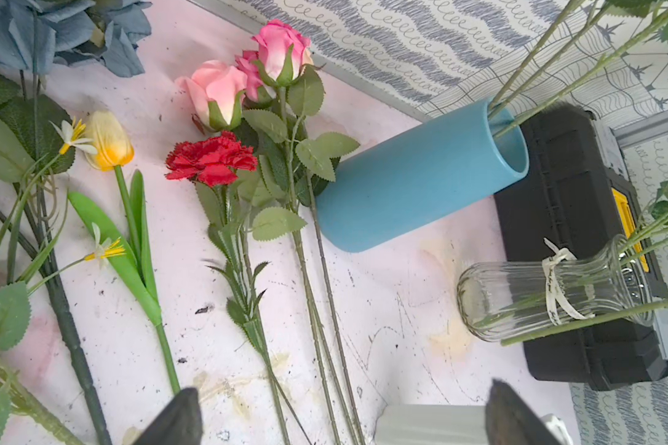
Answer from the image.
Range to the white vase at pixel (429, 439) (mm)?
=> 379 millimeters
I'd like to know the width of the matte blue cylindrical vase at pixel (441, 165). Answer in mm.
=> 81 millimeters
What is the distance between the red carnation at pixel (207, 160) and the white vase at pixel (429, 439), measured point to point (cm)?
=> 30.6 centimeters
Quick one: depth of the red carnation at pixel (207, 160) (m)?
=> 0.330 meters
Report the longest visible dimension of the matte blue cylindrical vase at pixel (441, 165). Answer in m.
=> 0.216 meters
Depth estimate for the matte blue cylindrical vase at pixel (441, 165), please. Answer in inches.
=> 13.9 inches
